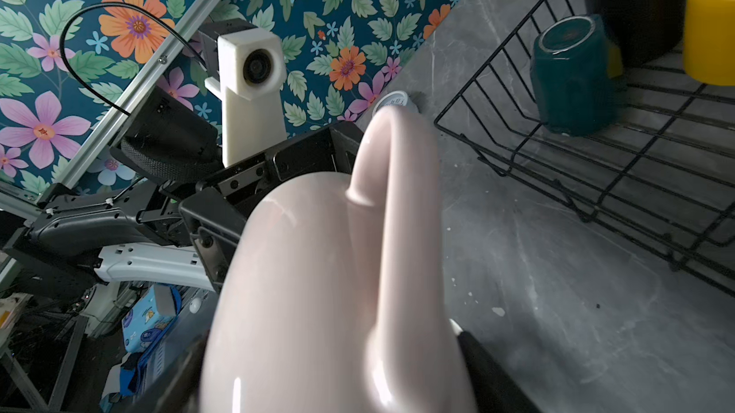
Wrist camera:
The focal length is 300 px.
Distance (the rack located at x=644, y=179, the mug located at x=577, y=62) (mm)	144
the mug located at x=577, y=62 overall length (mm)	126
